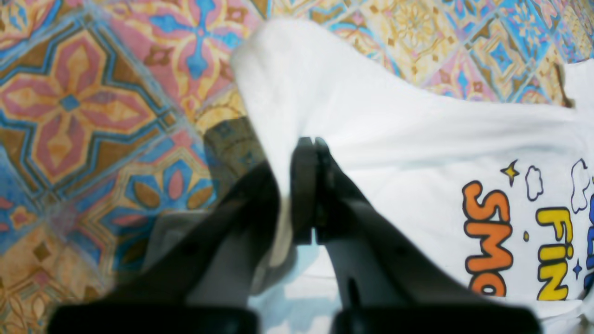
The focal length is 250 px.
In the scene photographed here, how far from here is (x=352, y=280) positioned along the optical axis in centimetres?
7.9

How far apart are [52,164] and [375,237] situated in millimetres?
175

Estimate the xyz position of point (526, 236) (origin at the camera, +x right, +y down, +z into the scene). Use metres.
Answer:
(0.221, 0.066, 0.246)

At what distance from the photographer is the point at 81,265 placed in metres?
0.137

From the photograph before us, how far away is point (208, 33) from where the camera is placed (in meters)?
0.175

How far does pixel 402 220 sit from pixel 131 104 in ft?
0.681

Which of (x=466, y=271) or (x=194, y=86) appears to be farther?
(x=466, y=271)

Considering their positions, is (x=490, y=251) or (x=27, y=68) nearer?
(x=27, y=68)

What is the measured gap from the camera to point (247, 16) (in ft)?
0.611

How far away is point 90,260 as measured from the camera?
0.455 feet

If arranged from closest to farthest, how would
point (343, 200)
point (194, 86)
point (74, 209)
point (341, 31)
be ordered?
1. point (343, 200)
2. point (74, 209)
3. point (194, 86)
4. point (341, 31)

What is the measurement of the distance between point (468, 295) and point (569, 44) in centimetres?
48.8

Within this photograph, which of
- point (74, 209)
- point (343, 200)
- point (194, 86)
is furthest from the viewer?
point (194, 86)

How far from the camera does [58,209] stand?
0.137 m

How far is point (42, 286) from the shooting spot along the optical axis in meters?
0.131

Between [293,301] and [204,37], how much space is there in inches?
7.45

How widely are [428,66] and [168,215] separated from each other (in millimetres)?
257

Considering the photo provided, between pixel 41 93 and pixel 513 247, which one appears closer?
pixel 41 93

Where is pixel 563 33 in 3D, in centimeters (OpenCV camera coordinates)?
(36.4, -19.0, 34.2)

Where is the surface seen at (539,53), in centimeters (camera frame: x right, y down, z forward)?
(30.1, -14.8, 31.3)

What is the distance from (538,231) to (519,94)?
0.154 m

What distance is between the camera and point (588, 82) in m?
0.345

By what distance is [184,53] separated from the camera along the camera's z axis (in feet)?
0.553
